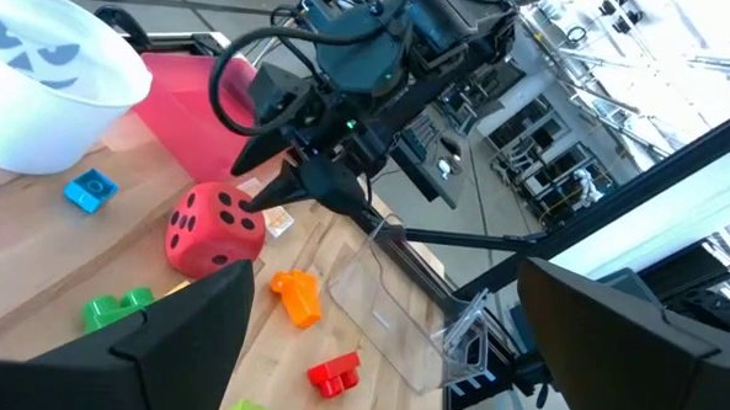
Lining my fingers up with the die at (x=212, y=223) takes a sideways move of 6 inches to the left.
The die at (x=212, y=223) lies ahead of the gripper tips, along the gripper axis, by 11 inches.
